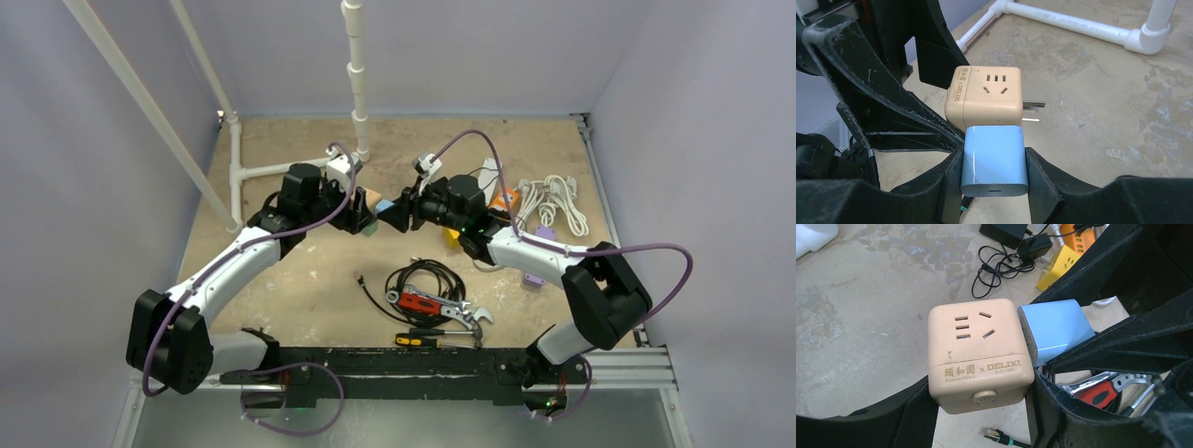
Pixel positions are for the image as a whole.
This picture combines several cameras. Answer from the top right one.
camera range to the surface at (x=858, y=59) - 0.10 m
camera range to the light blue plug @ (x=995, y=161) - 0.13 m
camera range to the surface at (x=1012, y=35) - 0.48 m
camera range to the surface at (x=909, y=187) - 0.07 m
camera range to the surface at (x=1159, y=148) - 0.26 m
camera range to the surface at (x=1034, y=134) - 0.34 m
